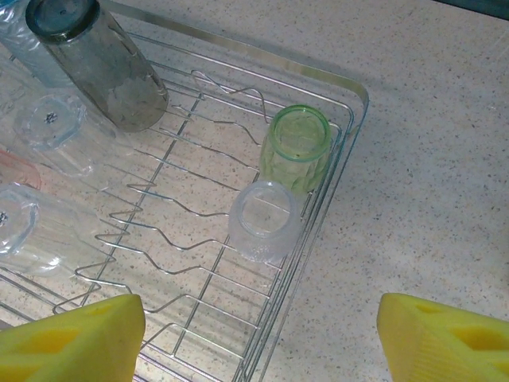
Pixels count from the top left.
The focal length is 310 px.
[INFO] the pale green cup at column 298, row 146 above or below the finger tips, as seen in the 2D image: above
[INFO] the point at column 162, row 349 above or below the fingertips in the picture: below
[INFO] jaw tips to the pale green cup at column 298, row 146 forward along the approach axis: 7.7 inches
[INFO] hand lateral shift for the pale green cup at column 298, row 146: 1.4 inches to the right
